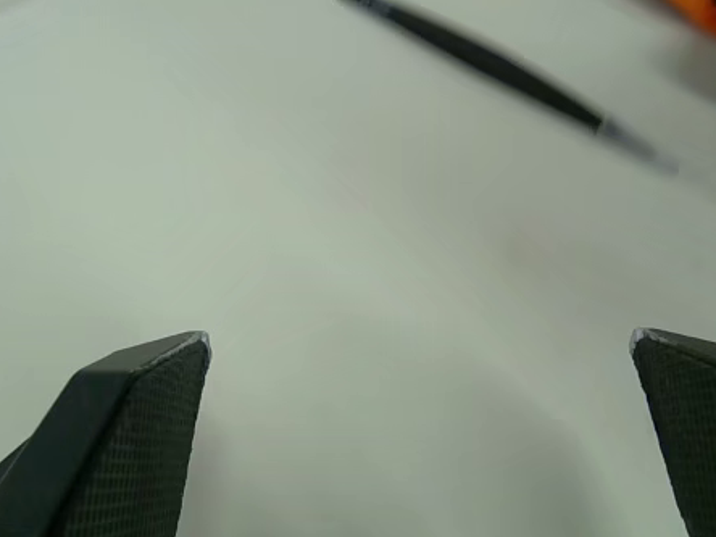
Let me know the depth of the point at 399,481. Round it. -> ~12 centimetres
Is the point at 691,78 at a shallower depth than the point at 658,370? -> no
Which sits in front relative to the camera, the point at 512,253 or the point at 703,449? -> the point at 703,449
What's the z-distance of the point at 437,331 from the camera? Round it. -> ~14 centimetres
